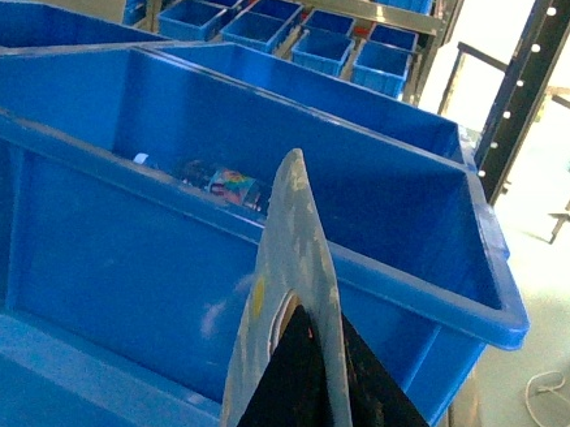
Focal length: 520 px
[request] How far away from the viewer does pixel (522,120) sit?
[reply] 72.2 cm or so.
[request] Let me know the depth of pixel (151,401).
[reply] 36.5 cm from the camera.
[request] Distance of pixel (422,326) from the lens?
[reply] About 30.7 cm.
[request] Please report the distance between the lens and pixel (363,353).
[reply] Around 8.1 cm.
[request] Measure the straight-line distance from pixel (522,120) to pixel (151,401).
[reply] Roughly 61.1 cm in a straight line.
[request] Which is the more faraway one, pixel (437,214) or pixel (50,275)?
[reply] Pixel (437,214) is deeper.
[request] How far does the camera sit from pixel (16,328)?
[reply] The depth is 38.7 cm.
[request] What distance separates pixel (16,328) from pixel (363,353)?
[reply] That's roughly 38.0 cm.
